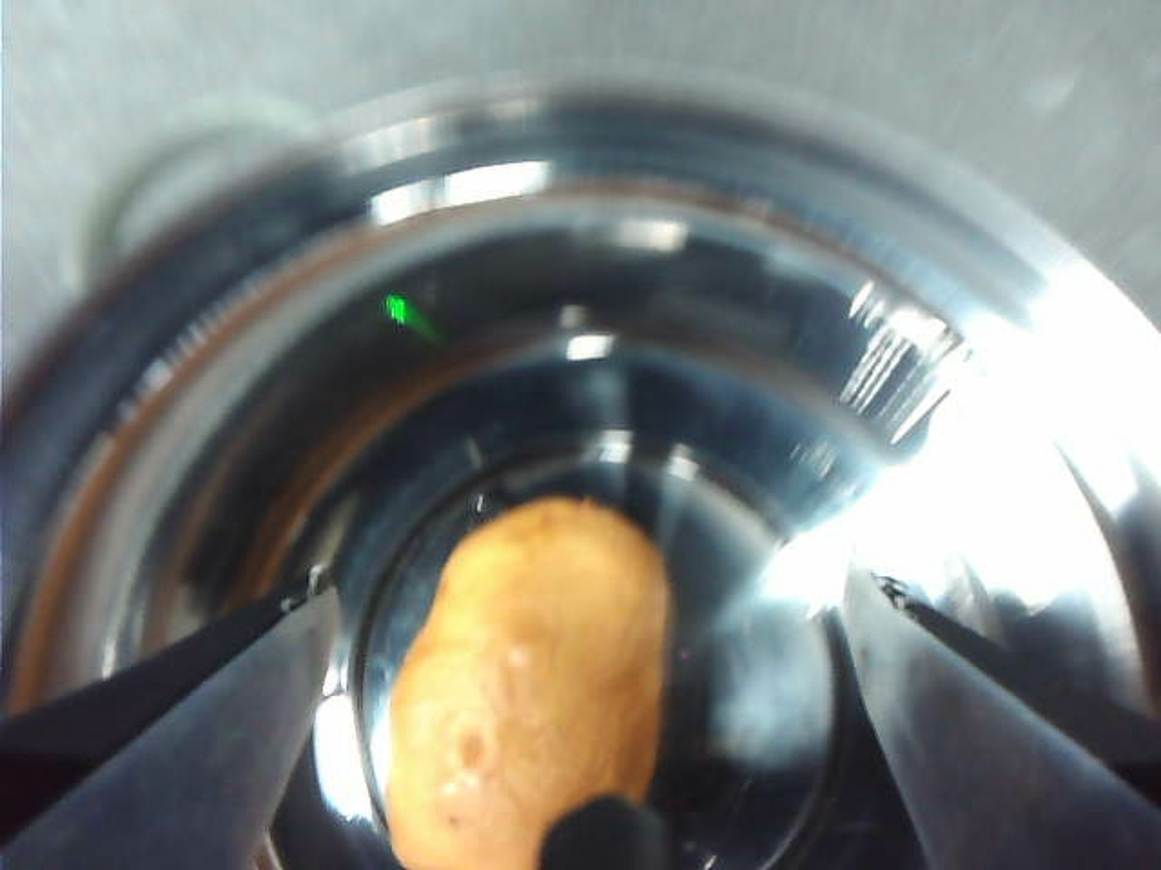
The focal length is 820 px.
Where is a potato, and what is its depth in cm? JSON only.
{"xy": [530, 680], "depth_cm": 16.0}
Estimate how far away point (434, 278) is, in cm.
19.2
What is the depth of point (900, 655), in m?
0.113
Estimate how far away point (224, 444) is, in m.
0.188
